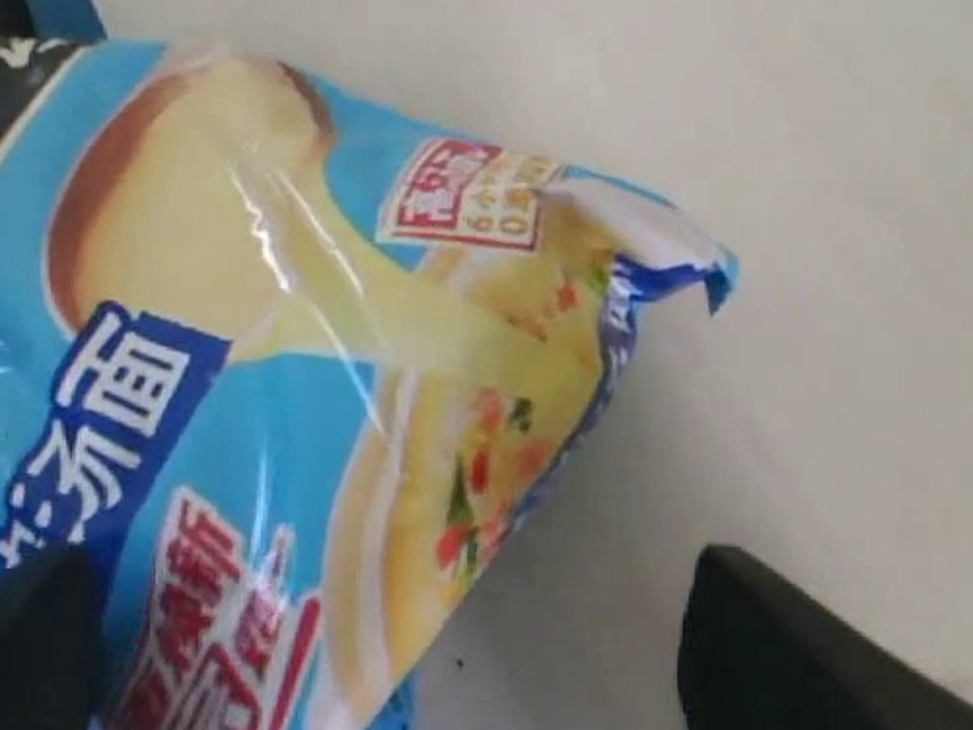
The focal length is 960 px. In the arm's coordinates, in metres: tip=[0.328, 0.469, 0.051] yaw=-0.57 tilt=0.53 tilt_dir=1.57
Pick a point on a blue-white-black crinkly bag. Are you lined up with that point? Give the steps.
Blue-white-black crinkly bag: pixel (265, 419)
Where the gripper would land: (391, 610)
Gap right in the image ≈ -0.011 m
Gap up in the image ≈ 0.024 m
Image right, in the arm's axes = (cos(yaw), sin(yaw)) = (cos(-0.57), sin(-0.57)) = (0.842, -0.540)
Image up, in the arm's axes = (-sin(yaw), cos(yaw)) = (0.540, 0.842)
Move = gap right × image right + gap up × image up = -0.011 × (0.842, -0.540) + 0.024 × (0.540, 0.842) = (0.004, 0.026) m
Target = tip + move = (0.328, 0.469) + (0.004, 0.026) = (0.332, 0.495) m
Distance to move = √(0.004² + 0.026²) = 0.026 m
Lined up (within 0.02 m)? 0.026 ≥ 0.02, so no
